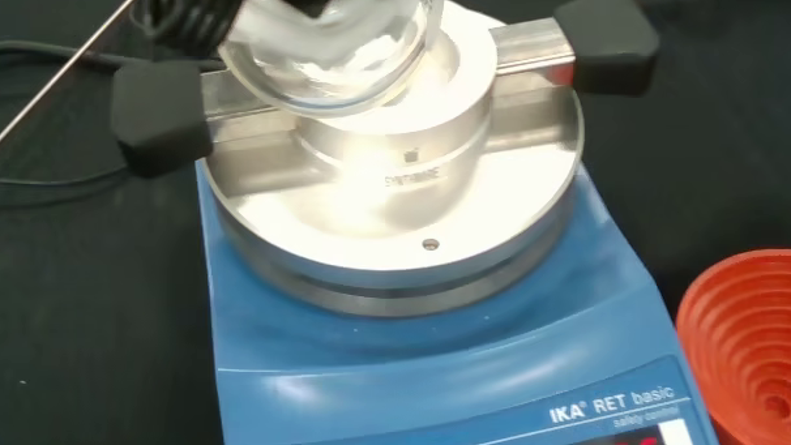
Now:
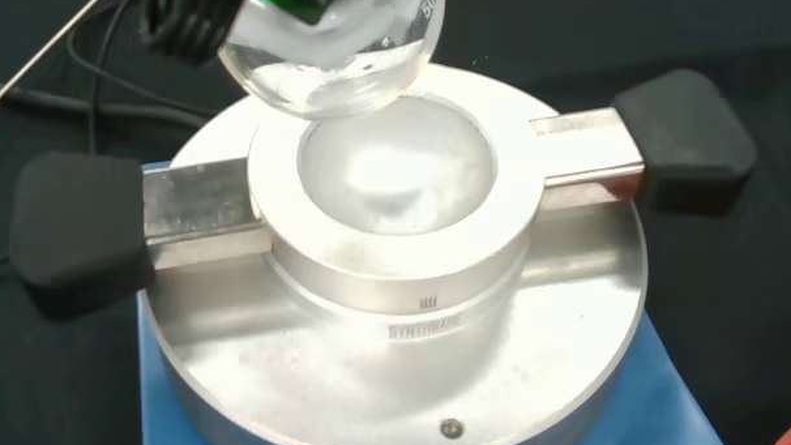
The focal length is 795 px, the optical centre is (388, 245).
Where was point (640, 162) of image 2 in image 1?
[572, 54]
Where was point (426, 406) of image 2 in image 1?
[412, 231]
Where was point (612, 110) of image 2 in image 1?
[552, 19]
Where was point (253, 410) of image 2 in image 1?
[287, 237]
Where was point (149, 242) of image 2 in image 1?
[208, 119]
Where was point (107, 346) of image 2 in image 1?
[173, 243]
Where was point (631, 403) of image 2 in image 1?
[576, 247]
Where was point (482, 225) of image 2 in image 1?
[449, 98]
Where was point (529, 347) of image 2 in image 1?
[489, 192]
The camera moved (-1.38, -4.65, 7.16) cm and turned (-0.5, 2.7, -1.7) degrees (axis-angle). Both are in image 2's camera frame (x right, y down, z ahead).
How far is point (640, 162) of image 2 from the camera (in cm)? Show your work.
Match in image 1: (572, 54)
Lens distortion: small
Without the rotation = (572, 54) rotated by (0.5, -2.7, 1.7) degrees = (539, 54)
Parallax in y = 54 − 162 = -108 px
Pixels from centre = 54 − 245 = -191 px
Depth = (focal length × move down − pixels from centre × move ahead) ÷ parallax = (795 × (-4.65) − (-191) × 7.16) ÷ (-108) = (-3696.75 − (-1367.56)) ÷ (-108) = -2329.19 ÷ (-108) = 21.6 cm
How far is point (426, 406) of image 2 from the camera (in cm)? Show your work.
Match in image 1: (412, 231)
Lens distortion: small
Without the rotation = (412, 231) rotated by (0.5, -2.7, 1.7) degrees = (375, 224)
Parallax in y = 224 − 406 = -182 px
Pixels from centre = 224 − 245 = -21 px
Depth = (focal length × move down − pixels from centre × move ahead) ÷ parallax = (795 × (-4.65) − (-21) × 7.16) ÷ (-182) = (-3696.75 − (-150.36)) ÷ (-182) = -3546.39 ÷ (-182) = 19.5 cm
